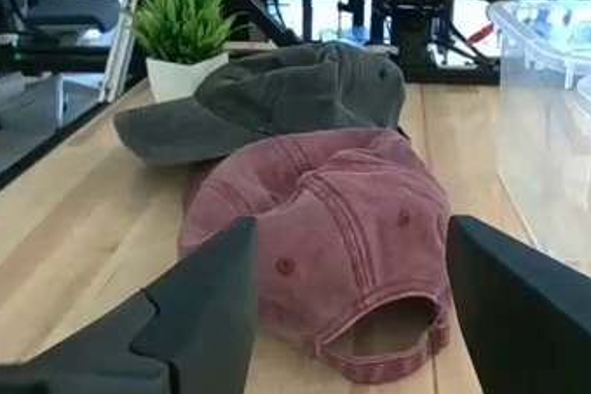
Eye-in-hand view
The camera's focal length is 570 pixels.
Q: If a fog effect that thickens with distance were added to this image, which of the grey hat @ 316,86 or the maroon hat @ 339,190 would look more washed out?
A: the grey hat
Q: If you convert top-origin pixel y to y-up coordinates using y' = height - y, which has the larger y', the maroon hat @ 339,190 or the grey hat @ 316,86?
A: the grey hat
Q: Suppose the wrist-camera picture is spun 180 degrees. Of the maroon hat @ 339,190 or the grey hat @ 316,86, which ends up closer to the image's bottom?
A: the grey hat
